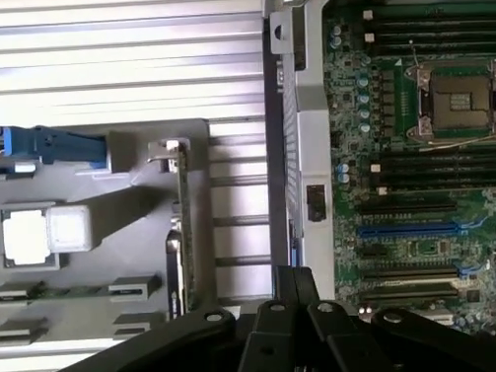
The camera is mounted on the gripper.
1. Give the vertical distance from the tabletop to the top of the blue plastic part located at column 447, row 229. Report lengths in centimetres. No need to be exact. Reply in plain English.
Measured up from the tabletop, the highest point of the blue plastic part located at column 447, row 229 is at 3 centimeters.
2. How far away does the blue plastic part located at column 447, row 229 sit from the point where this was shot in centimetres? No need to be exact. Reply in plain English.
In this image, the depth of the blue plastic part located at column 447, row 229 is roughly 35 centimeters.
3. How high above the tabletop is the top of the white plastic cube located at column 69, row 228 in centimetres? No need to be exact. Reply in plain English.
Measured up from the tabletop, the highest point of the white plastic cube located at column 69, row 228 is at 15 centimeters.
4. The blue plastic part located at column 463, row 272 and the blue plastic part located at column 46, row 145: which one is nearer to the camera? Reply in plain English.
When the blue plastic part located at column 463, row 272 and the blue plastic part located at column 46, row 145 are compared by distance to the camera, the closer is the blue plastic part located at column 46, row 145.
